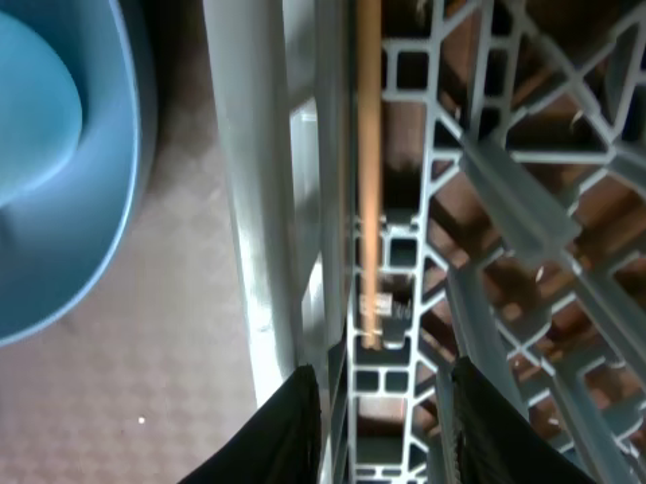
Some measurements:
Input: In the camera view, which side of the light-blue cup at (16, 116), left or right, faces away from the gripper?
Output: left
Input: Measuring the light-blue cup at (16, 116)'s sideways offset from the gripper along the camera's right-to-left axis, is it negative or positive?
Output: positive
